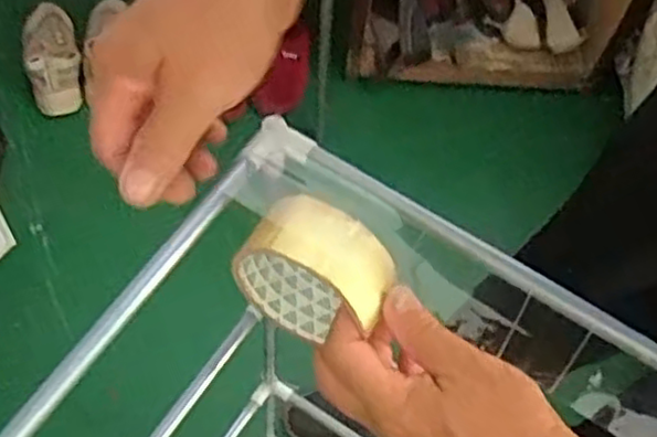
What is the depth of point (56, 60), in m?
1.46
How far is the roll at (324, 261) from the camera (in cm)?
41.6
